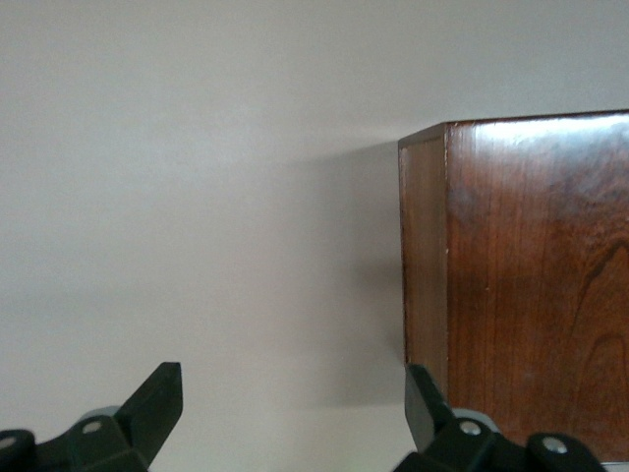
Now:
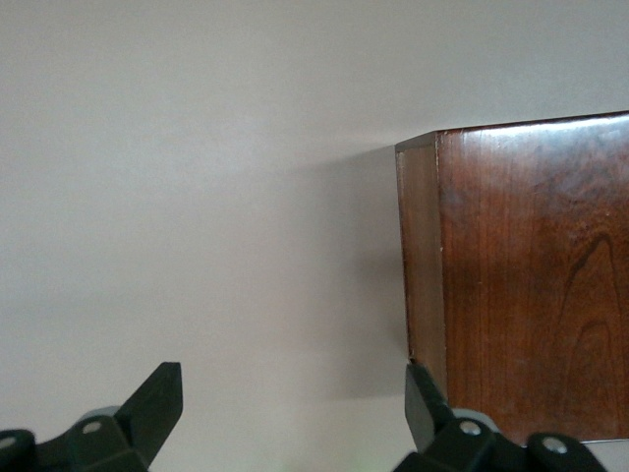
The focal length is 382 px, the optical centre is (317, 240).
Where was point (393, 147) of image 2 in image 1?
[396, 142]
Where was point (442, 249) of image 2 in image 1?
[448, 251]
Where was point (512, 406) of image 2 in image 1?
[517, 423]
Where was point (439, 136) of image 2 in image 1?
[449, 127]
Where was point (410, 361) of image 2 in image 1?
[408, 365]
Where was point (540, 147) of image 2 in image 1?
[557, 144]
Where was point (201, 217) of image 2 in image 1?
[191, 211]
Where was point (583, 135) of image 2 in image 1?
[605, 132]
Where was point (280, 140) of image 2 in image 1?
[277, 131]
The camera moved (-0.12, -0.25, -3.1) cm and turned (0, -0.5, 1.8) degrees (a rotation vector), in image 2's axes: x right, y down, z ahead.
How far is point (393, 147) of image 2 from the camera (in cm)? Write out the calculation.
In image 1: (396, 142)
Lens distortion: small
Without the rotation = (396, 142) rotated by (0, 0.5, -1.8) degrees = (396, 139)
Parallax in y = 139 - 147 = -8 px, too small to triangulate
Estimated depth: about 56.4 cm
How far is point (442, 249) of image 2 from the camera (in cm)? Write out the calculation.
In image 1: (448, 251)
Lens distortion: small
Without the rotation = (448, 251) rotated by (0, 0.5, -1.8) degrees = (452, 247)
Parallax in x = 452 - 442 = 10 px
Pixels from centre = 452 - 317 = 135 px
Depth = (focal length * move right - pixels from centre * move ahead) / parallax = (382 * (-0.12) - 135 * (-3.1)) / 10 = (-45.84 - (-418.5)) / 10 = 372.66 / 10 = 37.3 cm
